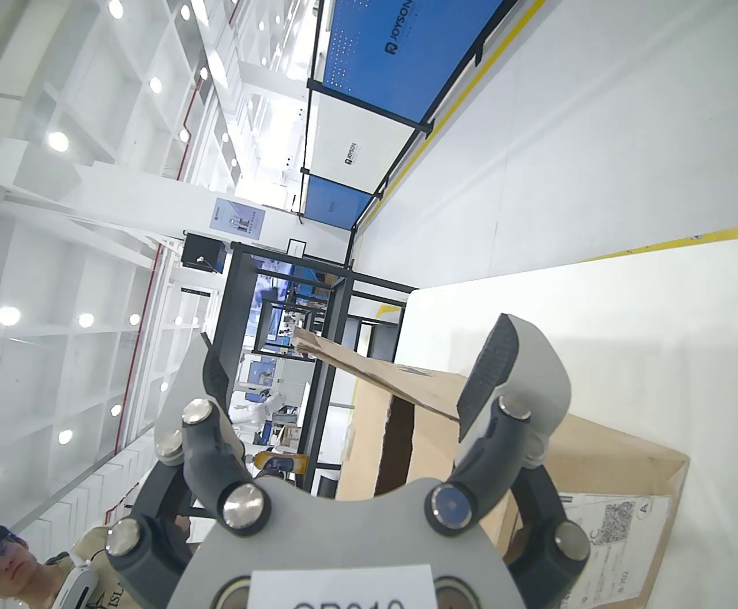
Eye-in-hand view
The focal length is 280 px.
more distant: pixel x=630, y=405 or pixel x=512, y=147:
Pixel x=512, y=147.
more distant: pixel x=491, y=390 or pixel x=162, y=581:
Pixel x=491, y=390.
more distant: pixel x=432, y=455 or pixel x=538, y=83:
Pixel x=538, y=83.
